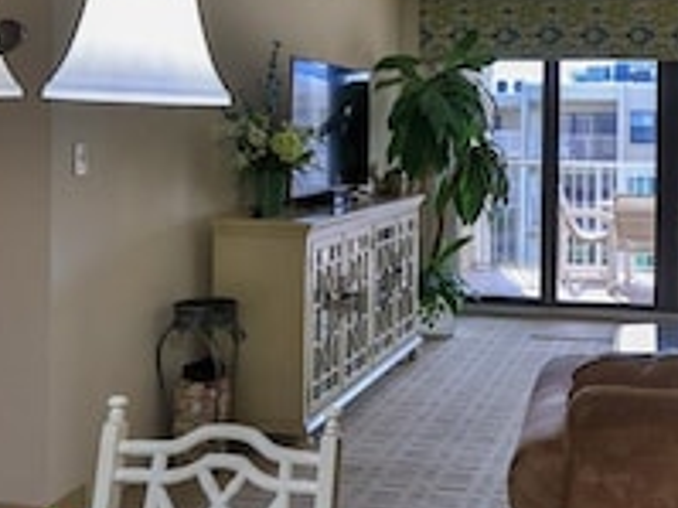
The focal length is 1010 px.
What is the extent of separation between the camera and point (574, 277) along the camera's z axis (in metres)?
7.34

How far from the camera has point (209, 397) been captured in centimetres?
424

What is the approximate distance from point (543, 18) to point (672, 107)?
1.14m

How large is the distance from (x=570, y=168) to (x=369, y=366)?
2.70 m

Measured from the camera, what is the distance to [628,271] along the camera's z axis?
283 inches

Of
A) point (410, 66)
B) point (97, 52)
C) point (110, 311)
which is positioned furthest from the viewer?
point (410, 66)

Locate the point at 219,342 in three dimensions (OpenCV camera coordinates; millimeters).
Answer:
(-474, 358, 4543)

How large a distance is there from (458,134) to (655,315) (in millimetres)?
2215

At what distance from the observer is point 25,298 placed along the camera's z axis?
3.69 m

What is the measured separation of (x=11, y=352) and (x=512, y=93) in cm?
456

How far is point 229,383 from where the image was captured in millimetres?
4545

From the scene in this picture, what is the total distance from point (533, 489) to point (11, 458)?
2083 mm

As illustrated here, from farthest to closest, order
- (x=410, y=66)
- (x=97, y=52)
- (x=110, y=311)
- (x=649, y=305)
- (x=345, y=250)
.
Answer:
1. (x=649, y=305)
2. (x=410, y=66)
3. (x=345, y=250)
4. (x=110, y=311)
5. (x=97, y=52)

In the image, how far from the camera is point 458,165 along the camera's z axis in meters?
6.16

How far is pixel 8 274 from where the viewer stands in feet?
12.2

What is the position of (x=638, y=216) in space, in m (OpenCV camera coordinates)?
(2.19, -0.26, 7.09)

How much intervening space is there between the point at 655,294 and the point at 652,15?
2.02 metres

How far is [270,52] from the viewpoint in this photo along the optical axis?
195 inches

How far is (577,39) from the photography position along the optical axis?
6766mm

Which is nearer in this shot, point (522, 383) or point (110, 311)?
point (110, 311)

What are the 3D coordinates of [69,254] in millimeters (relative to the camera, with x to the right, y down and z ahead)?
(-898, -20, 3737)

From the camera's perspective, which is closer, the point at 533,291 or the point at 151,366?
the point at 151,366

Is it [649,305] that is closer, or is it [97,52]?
[97,52]
